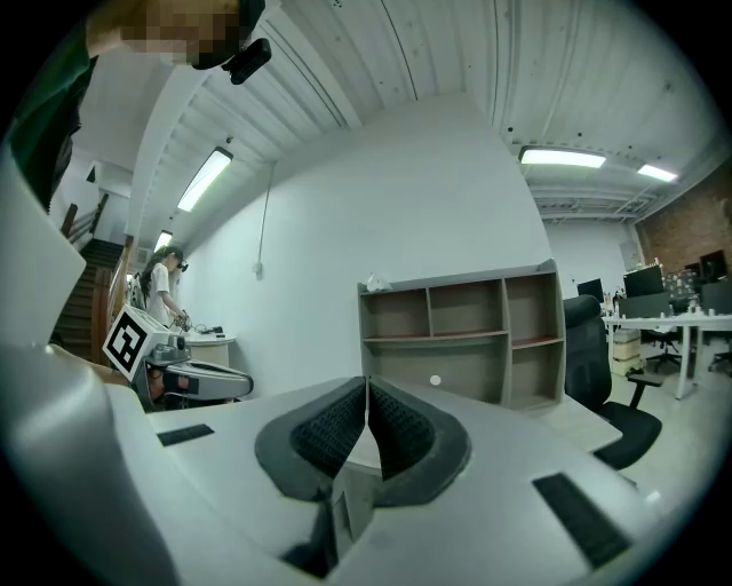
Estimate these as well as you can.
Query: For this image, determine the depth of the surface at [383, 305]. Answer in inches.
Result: The camera is 35.4in from the surface at [383, 305].
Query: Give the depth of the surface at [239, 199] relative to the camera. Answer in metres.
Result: Maybe 1.768m.
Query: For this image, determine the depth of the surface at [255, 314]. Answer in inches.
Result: The surface at [255, 314] sits about 52.2in away.
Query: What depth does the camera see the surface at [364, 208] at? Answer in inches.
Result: Roughly 40.2in.
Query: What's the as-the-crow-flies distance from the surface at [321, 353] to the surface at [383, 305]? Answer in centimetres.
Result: Just about 50.0cm.
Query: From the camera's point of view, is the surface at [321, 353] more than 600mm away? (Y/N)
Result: Y.
